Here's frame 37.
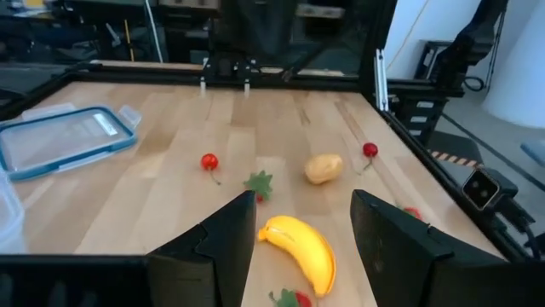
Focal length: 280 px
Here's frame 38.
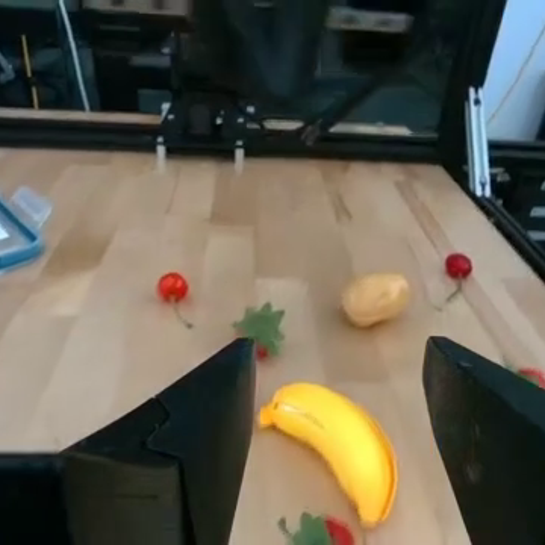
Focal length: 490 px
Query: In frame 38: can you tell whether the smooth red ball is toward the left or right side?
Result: right
